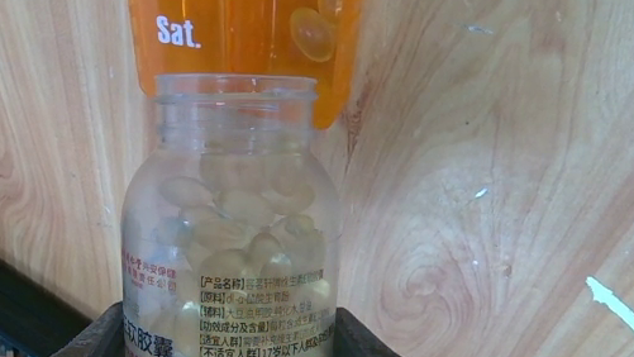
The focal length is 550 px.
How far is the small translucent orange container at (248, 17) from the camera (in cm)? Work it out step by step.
Physical size ≈ 5.8 cm
Opposite edges: (133, 34), (357, 34)
Size in pixels = 357 - 133 = 224 px
Distance from the camera = focal length * physical size / size in pixels = 550 * 5.8 / 224 = 14.2 cm
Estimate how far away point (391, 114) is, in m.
0.152
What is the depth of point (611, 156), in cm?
13.4
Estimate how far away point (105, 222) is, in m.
0.239
